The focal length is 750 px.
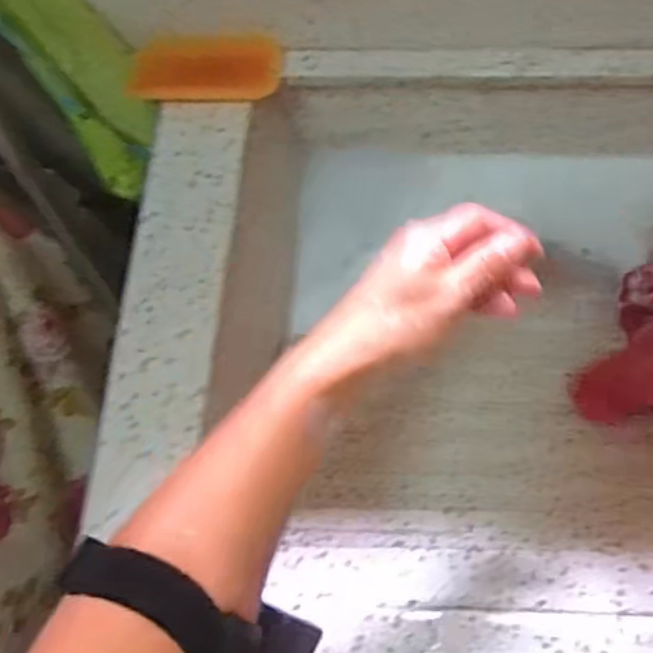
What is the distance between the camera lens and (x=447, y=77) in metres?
0.665

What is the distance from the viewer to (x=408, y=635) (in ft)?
1.672

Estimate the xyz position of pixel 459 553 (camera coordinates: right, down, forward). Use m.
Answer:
(0.103, 0.172, 0.558)

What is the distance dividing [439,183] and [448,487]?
370mm

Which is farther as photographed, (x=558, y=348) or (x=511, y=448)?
(x=558, y=348)

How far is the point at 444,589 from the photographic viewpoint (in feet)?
1.771

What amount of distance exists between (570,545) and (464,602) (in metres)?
0.090

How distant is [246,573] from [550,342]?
0.454 m

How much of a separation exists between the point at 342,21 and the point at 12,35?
0.256 meters

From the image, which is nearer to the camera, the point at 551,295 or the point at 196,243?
the point at 196,243

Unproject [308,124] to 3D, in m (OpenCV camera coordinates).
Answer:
(-0.010, -0.207, 0.797)

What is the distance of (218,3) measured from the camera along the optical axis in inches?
25.38

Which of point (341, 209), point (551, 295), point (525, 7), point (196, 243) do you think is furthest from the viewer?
point (341, 209)

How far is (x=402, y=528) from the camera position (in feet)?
1.921

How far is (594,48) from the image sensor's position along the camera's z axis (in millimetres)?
593

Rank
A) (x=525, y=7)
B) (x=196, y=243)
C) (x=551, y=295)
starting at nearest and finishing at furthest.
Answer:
(x=525, y=7), (x=196, y=243), (x=551, y=295)

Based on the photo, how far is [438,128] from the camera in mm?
750

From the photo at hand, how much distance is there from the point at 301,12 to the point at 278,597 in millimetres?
460

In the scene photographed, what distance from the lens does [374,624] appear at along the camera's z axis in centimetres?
51.7

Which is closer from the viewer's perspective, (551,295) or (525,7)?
(525,7)

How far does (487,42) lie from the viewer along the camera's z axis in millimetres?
613

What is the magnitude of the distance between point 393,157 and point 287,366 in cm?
51.3

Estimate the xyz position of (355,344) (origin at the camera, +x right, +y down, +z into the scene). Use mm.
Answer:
(17, 9, 360)
